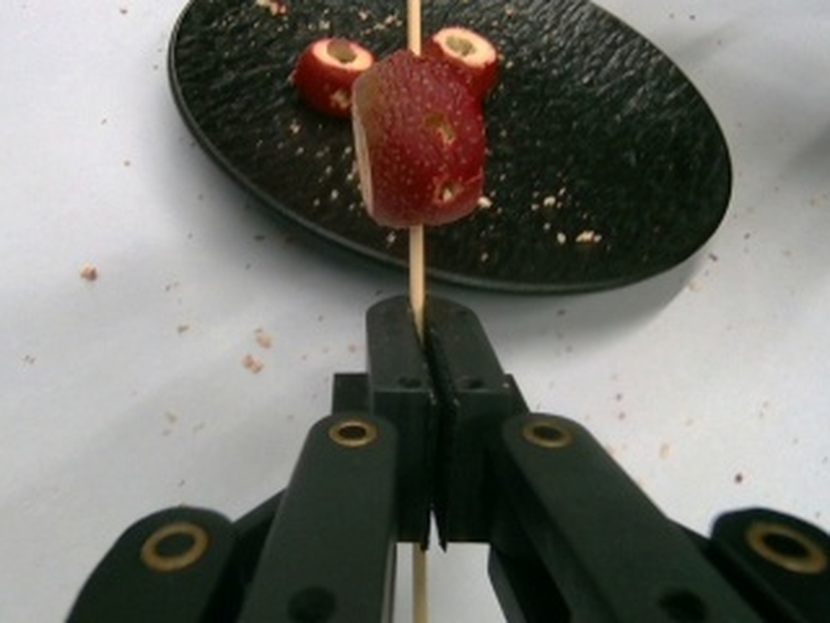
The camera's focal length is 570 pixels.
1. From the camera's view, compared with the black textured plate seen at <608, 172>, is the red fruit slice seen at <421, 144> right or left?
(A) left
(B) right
(A) left
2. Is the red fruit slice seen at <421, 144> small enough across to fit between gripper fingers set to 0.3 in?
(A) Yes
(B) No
(B) No
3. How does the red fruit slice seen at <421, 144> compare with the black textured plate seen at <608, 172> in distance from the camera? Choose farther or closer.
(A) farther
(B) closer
(B) closer
